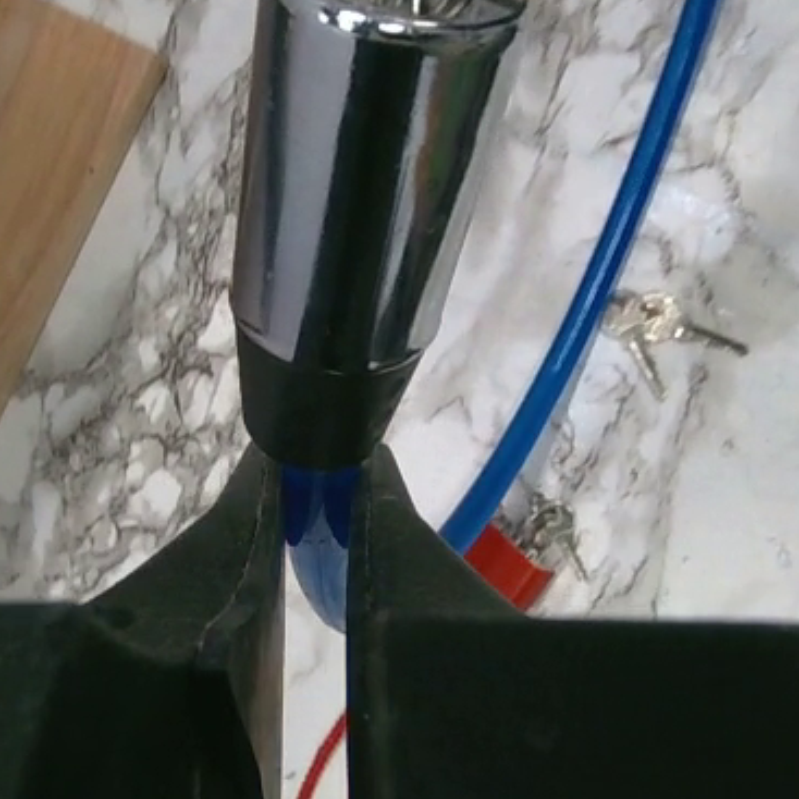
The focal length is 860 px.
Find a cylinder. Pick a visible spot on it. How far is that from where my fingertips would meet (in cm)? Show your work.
Where the fingertips would meet: at (328, 464), depth ≈ 14.9 cm
Cylinder: at (382, 79), depth ≈ 8.4 cm
Ahead = object depth - fingertip depth = 8.4 - 14.9 = -6.5 cm
Right of the fingertips ≈ 0.8 cm
Down from the fingertips ≈ -4.6 cm
Straight-line distance = sqrt(ahead^2 + right^2 + down^2) = sqrt((-6.5)^2 + 0.8^2 + (-4.6)^2) = 8.0 cm
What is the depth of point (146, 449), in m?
0.415
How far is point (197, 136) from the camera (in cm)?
41.8
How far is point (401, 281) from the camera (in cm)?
9.8
